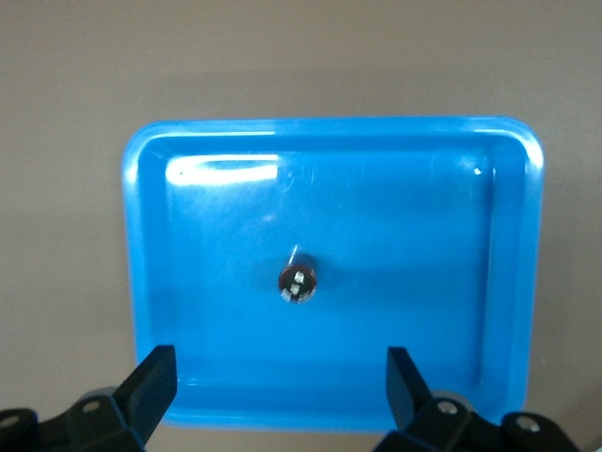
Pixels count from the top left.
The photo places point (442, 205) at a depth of 314 mm.
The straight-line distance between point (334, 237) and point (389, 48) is 164 mm.
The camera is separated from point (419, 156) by 309 mm.
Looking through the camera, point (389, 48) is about 298 mm away.
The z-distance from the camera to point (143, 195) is 300 mm.
